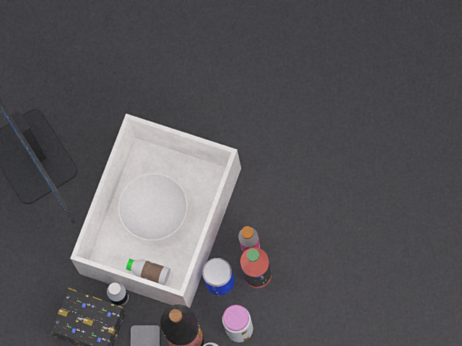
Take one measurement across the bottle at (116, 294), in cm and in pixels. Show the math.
Actual size: about 4.7 cm
Edges: (109, 298), (126, 289)
Size in the image = sqrt((126 - 109)^2 + (298 - 289)^2) = 19 px
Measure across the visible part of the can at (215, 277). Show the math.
Actual size: about 7.1 cm
Edges: (205, 281), (231, 272)
Size in the image = sqrt((231 - 205)^2 + (281 - 272)^2) = 28 px
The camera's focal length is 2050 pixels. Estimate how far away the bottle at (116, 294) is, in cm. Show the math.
Depth = focal length * actual size / size in the image = 2050 * 4.7 / 19 = 507.1 cm
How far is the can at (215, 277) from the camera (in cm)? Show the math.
Depth = focal length * actual size / size in the image = 2050 * 7.1 / 28 = 519.8 cm
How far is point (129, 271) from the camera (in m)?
5.26
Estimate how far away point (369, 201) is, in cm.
527.7
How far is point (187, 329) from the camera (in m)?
4.96
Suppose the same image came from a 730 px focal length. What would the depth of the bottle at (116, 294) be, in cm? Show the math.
Depth = focal length * actual size / size in the image = 730 * 4.7 / 19 = 180.6 cm
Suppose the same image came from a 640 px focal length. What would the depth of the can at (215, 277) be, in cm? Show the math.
Depth = focal length * actual size / size in the image = 640 * 7.1 / 28 = 162.3 cm
